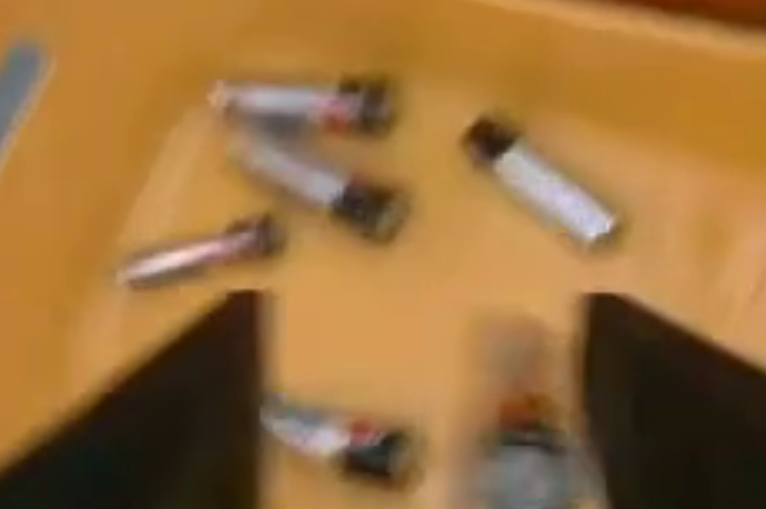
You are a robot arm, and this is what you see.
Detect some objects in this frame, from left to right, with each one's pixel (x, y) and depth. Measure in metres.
1. battery: [251, 237]; 0.275 m
2. battery: [351, 104]; 0.271 m
3. battery: [354, 447]; 0.243 m
4. battery: [378, 211]; 0.262 m
5. battery: [494, 144]; 0.259 m

